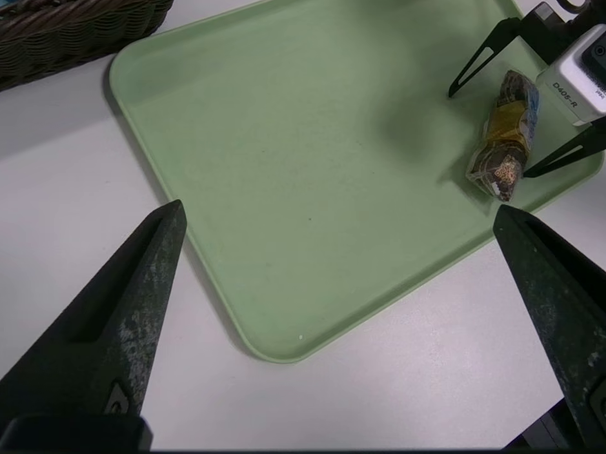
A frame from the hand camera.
### please estimate depth for the spot at (383,110)
Options: 0.360 m | 0.580 m
0.360 m

### what is distance of the spot at (383,169) to the camera
Options: 0.501 m | 0.347 m
0.347 m

### What's the camera depth reading for the spot at (251,28)?
Options: 0.724 m | 0.354 m | 0.173 m
0.354 m

### Measure the spot at (323,265) to the spot at (251,28), straight line.
Options: 0.436 m | 0.049 m | 0.101 m | 0.210 m
0.210 m

### is the spot at (323,265) further away than 0.7 m from cam
Options: Yes | No
No

